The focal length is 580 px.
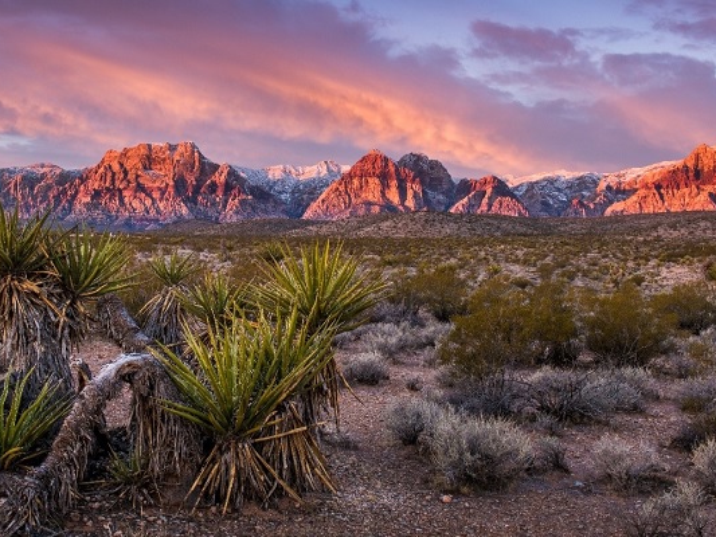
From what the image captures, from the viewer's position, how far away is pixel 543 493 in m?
6.62

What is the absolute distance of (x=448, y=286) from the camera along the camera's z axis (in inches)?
710

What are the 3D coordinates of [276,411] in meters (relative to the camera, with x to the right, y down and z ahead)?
(-0.80, 1.38, 5.60)

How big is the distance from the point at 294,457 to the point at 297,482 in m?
0.33

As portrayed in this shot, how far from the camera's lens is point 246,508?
546 centimetres

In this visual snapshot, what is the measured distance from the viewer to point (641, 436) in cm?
867

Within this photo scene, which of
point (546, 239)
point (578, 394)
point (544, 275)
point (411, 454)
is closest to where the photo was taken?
point (411, 454)

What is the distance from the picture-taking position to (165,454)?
5348 millimetres

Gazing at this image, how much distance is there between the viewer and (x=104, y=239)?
6.80 m

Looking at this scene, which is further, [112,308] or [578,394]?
[578,394]

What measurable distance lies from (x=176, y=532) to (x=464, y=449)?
322cm

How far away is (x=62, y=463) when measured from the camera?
15.7 ft

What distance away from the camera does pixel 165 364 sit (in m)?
5.39

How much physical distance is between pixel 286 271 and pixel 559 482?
4068 millimetres

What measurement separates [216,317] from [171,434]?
83.4 inches

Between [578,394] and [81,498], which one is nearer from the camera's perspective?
[81,498]

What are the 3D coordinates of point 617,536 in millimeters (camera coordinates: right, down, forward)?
(2463, 2553, 5632)

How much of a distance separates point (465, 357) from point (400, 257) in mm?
27329

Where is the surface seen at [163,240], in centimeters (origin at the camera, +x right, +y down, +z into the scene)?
(-1668, -234, 4917)

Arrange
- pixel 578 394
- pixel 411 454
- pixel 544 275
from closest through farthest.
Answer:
pixel 411 454 < pixel 578 394 < pixel 544 275

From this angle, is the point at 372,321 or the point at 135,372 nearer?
the point at 135,372

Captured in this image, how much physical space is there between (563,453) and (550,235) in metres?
64.9

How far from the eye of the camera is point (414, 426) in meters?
7.88
